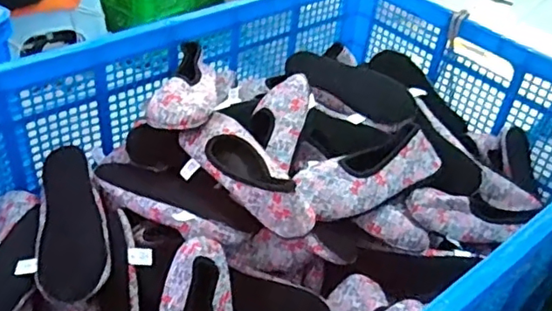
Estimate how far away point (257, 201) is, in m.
0.763
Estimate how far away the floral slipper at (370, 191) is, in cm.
85.3
